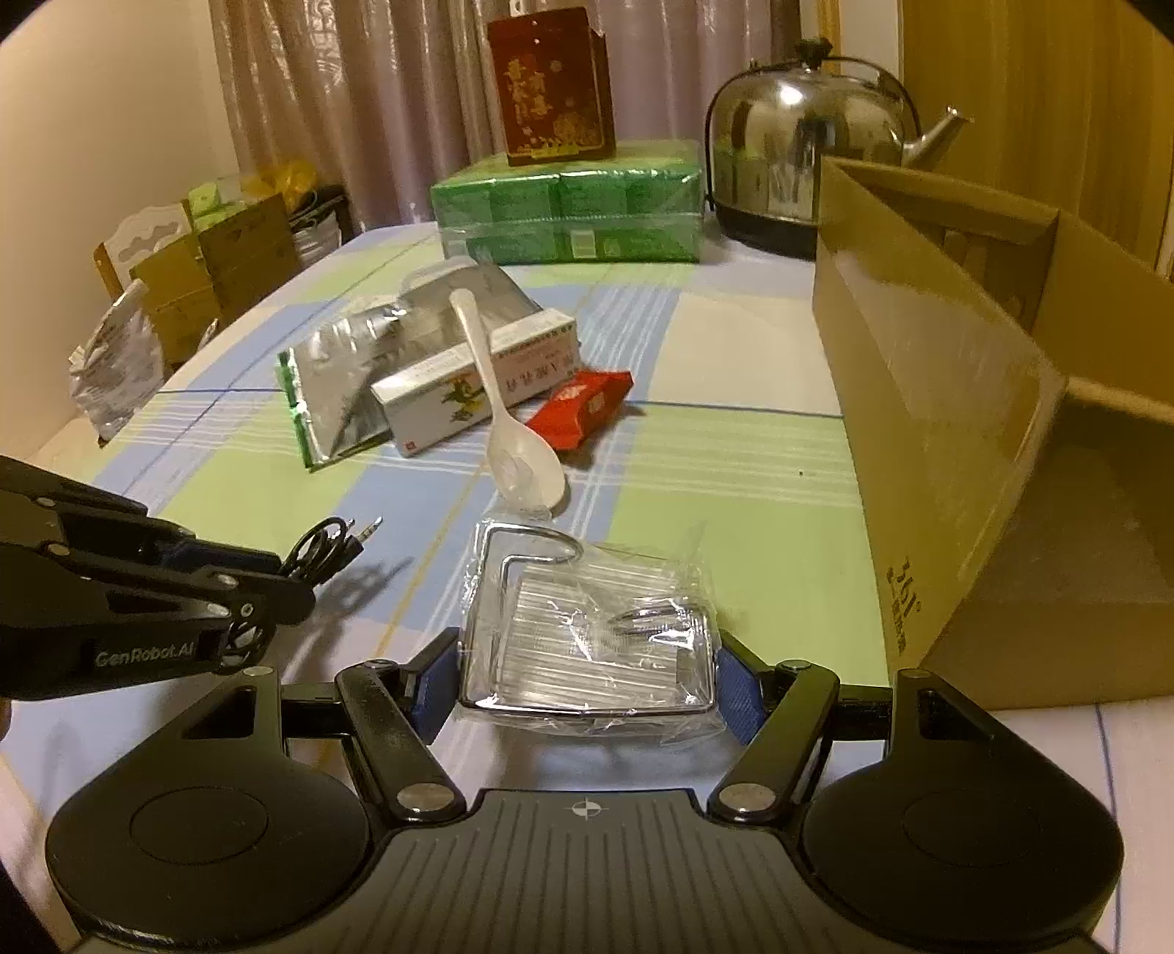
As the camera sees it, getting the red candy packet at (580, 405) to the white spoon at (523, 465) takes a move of 27 millimetres left, 30 millimetres down and 8 millimetres back.
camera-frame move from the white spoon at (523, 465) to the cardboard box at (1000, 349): 125 millimetres right, 18 millimetres up and 163 millimetres back
